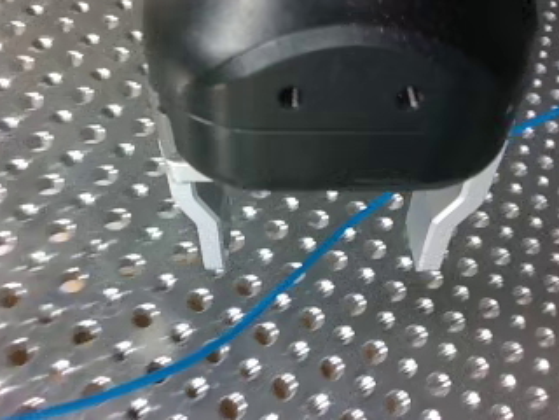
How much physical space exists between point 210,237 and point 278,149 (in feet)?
0.249

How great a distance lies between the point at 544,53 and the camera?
1.096 feet

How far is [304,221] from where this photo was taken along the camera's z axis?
22.6 cm

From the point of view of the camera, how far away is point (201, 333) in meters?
0.191

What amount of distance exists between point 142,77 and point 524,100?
0.212 metres

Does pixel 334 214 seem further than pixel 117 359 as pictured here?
Yes

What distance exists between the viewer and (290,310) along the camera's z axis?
0.672 feet

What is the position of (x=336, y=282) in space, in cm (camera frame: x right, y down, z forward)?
(2.3, 3.0, 21.6)

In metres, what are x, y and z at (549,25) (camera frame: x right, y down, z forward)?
(0.175, -0.120, 0.349)

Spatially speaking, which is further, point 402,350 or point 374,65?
point 402,350

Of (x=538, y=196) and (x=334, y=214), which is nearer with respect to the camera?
(x=334, y=214)

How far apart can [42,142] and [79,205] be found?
0.031 m

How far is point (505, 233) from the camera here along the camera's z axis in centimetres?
25.3

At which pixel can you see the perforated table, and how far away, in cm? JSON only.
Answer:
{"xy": [519, 350], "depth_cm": 22.4}

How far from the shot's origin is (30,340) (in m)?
0.175

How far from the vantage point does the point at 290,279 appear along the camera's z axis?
0.693 ft

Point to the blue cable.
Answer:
(257, 310)

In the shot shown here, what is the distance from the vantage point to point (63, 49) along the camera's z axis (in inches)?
9.29
